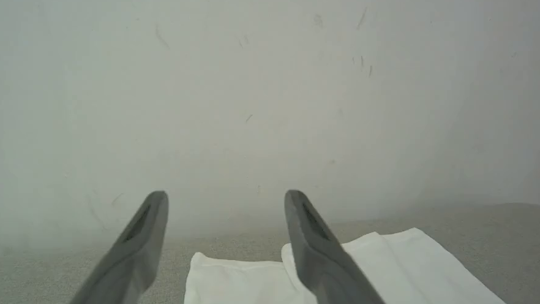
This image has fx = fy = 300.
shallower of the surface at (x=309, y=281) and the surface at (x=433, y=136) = surface at (x=309, y=281)
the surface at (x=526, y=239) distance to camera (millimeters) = 455
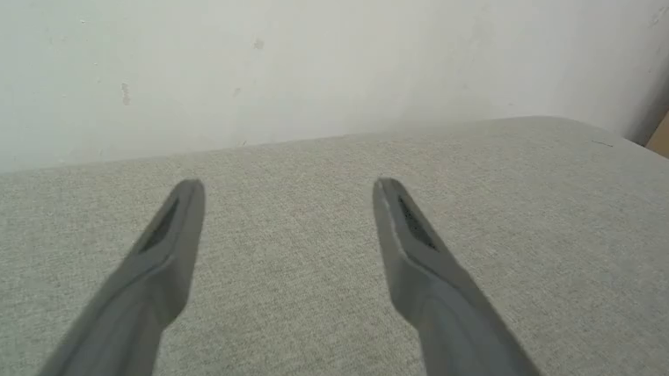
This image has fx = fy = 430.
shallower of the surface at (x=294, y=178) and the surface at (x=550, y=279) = surface at (x=550, y=279)
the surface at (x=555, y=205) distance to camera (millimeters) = 338
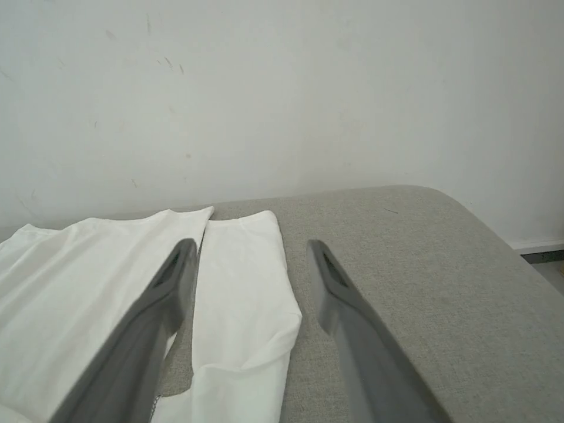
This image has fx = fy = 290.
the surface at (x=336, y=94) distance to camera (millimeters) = 507
